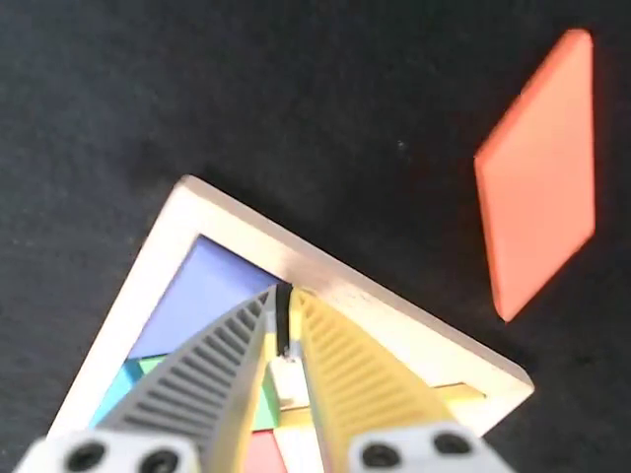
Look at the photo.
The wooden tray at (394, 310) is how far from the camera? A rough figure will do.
Looks like 12 cm.

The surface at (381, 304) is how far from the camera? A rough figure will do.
Looks like 12 cm.

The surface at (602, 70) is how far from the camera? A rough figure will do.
Looks like 10 cm.

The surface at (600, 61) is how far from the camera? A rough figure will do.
Looks like 10 cm.

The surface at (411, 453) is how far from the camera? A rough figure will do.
Looks like 7 cm.

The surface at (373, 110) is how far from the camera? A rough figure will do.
Looks like 10 cm.

